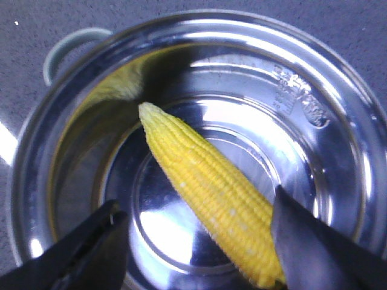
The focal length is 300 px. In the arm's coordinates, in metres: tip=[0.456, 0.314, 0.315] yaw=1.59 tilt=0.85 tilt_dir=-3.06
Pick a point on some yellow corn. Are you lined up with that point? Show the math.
Yellow corn: pixel (205, 181)
Going straight down, the gripper lands at: (214, 261)
Offset right in the picture ≈ -0.001 m
Offset up in the picture ≈ 0.049 m
Picture right, in the arm's axes = (cos(yaw), sin(yaw)) = (cos(1.59), sin(1.59)) = (-0.019, 1.000)
Picture up, in the arm's axes = (-sin(yaw), cos(yaw)) = (-1.000, -0.019)
Move = offset right × picture right + offset up × picture up = -0.001 × (-0.019, 1.000) + 0.049 × (-1.000, -0.019) = (-0.049, -0.002) m
New position = tip + move = (0.456, 0.314) + (-0.049, -0.002) = (0.407, 0.312) m
Distance to move = √((-0.049)² + (-0.002)²) = 0.049 m
Lined up (within 0.02 m)? 0.049 ≥ 0.02, so no
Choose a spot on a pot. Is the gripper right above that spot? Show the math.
Pot: pixel (339, 78)
Going straight down, the gripper lands at: (214, 261)
Offset right in the picture ≈ 0.090 m
Offset up in the picture ≈ 0.098 m
Picture right, in the arm's axes = (cos(yaw), sin(yaw)) = (cos(1.59), sin(1.59)) = (-0.019, 1.000)
Picture up, in the arm's axes = (-sin(yaw), cos(yaw)) = (-1.000, -0.019)
Move = offset right × picture right + offset up × picture up = 0.090 × (-0.019, 1.000) + 0.098 × (-1.000, -0.019) = (-0.100, 0.088) m
New position = tip + move = (0.456, 0.314) + (-0.100, 0.088) = (0.356, 0.402) m
Distance to move = √((-0.100)² + 0.088²) = 0.133 m
Lined up (within 0.02 m)? 0.133 ≥ 0.02, so no
